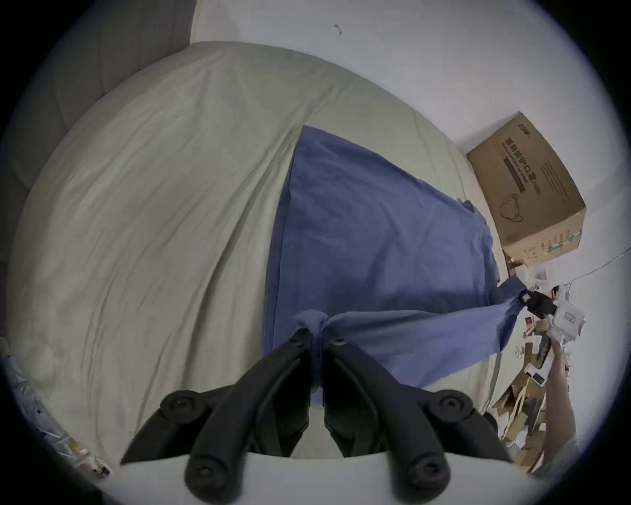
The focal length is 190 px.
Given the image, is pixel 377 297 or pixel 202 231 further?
pixel 377 297

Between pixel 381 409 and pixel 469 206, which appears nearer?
pixel 381 409

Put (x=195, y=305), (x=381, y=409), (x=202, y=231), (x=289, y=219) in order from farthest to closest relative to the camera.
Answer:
(x=289, y=219), (x=202, y=231), (x=195, y=305), (x=381, y=409)

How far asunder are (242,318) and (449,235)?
39.2cm

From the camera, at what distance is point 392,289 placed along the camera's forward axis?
21.8cm

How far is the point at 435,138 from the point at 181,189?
2.744 ft

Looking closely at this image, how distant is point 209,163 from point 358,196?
0.198 m

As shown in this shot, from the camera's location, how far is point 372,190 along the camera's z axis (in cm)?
26.1

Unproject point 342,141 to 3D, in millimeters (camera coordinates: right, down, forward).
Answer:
(42, -179, 264)

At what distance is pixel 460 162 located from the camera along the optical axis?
1.992 feet

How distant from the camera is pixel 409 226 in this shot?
271mm

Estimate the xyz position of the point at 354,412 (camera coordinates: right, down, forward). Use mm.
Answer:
(16, 65, 57)

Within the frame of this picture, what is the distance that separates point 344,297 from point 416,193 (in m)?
0.252

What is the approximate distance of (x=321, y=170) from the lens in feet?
0.784

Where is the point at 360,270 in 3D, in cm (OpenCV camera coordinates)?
(5.1, 1.9, 21.0)

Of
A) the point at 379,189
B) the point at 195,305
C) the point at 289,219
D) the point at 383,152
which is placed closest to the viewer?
the point at 195,305

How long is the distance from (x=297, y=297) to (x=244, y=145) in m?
0.205

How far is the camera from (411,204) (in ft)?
0.953

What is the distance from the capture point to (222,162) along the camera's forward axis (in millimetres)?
191

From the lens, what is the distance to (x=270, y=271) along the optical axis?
174 mm

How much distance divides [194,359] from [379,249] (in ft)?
0.771

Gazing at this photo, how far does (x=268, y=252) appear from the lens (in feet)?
0.592
